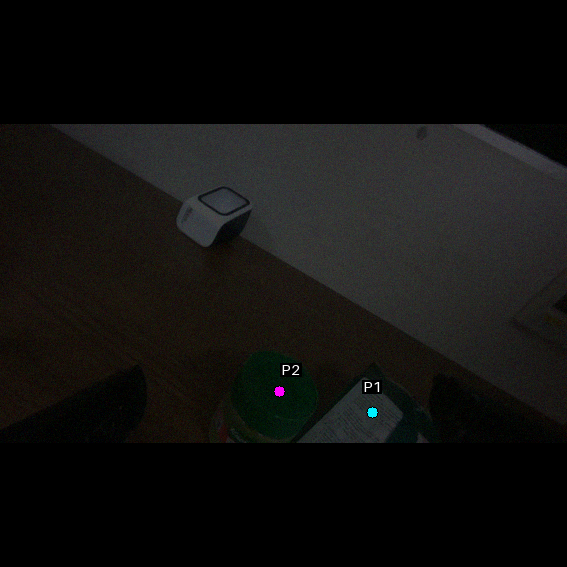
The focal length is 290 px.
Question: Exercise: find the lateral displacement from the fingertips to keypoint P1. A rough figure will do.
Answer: 87mm to the right to line up with keypoint P1.

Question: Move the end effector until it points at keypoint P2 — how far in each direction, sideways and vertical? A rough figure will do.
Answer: Correction is 2mm to the left and 91mm down.

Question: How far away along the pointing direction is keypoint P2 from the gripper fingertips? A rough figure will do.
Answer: Estimated 89mm.

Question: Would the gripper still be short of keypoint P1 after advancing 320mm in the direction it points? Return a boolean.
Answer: false

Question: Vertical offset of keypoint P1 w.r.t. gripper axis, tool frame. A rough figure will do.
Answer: Shift 156mm down to line up.

